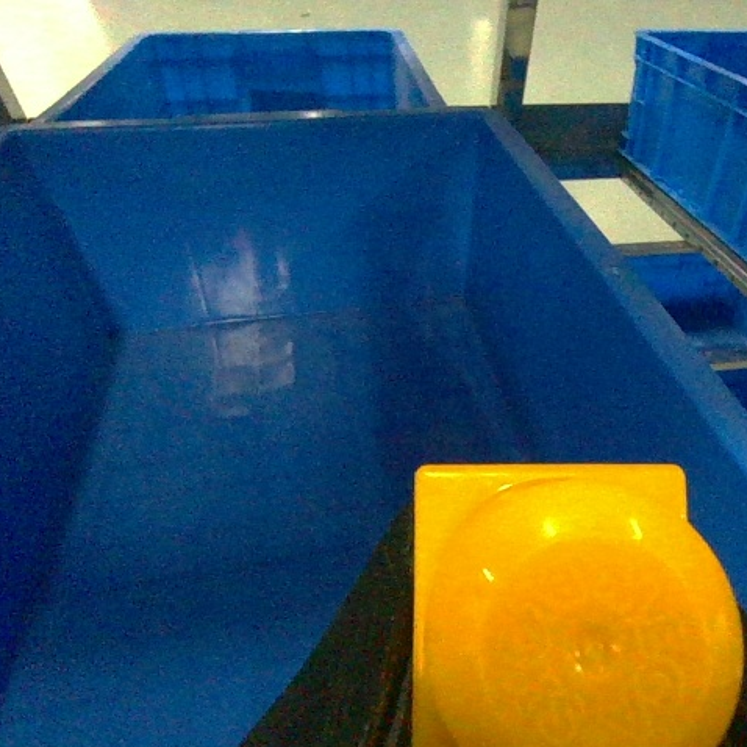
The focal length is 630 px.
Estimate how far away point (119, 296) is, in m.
0.514
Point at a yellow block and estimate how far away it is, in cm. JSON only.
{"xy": [574, 611], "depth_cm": 6.3}
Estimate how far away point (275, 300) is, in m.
0.547
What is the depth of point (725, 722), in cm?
6.1
